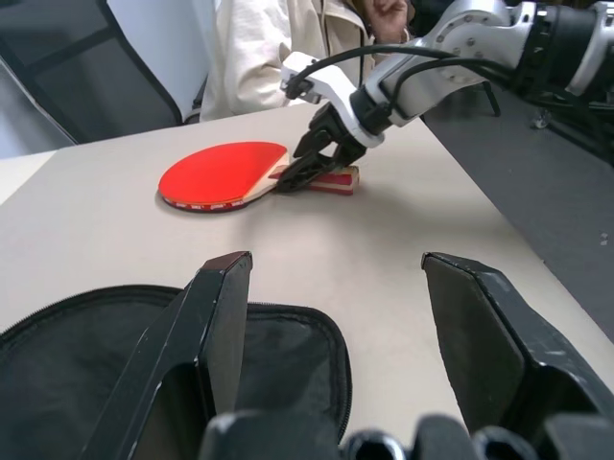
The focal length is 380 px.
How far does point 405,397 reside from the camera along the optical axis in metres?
0.216

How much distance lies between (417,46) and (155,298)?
0.925ft

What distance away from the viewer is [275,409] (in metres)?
0.217

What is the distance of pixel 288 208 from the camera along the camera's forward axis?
0.387m

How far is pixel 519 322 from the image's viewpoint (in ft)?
0.214

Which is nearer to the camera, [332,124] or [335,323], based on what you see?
[335,323]

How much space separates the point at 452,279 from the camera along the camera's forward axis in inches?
3.35

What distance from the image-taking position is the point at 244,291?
8.9 cm

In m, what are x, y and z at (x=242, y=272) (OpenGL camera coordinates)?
(-0.015, -0.009, -0.089)

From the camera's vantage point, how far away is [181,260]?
348 mm

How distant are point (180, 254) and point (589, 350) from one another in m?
0.321

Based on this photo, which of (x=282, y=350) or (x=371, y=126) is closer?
(x=282, y=350)

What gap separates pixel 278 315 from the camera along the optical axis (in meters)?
0.270

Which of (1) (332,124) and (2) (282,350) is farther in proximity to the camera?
(1) (332,124)

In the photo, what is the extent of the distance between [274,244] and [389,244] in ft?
0.335

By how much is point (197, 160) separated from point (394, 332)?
14.02 inches

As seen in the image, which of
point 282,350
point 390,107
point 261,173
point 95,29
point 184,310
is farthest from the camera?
point 95,29

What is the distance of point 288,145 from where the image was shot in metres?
0.504

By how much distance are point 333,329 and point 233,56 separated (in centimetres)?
61.0

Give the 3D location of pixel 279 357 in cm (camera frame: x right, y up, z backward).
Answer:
(-1.8, -8.1, -24.3)

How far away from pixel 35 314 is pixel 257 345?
0.644 feet

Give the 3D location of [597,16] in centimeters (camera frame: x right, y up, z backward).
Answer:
(19.0, 14.2, -24.6)

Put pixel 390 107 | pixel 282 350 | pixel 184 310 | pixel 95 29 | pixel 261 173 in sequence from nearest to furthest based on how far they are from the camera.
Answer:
pixel 184 310, pixel 282 350, pixel 390 107, pixel 261 173, pixel 95 29
